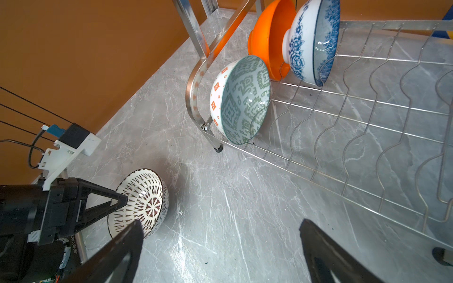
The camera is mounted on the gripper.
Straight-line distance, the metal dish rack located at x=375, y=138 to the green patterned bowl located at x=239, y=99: twenty-two centimetres.
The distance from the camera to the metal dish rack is twenty-four centimetres.
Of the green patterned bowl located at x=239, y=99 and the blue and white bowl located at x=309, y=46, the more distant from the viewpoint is the green patterned bowl.
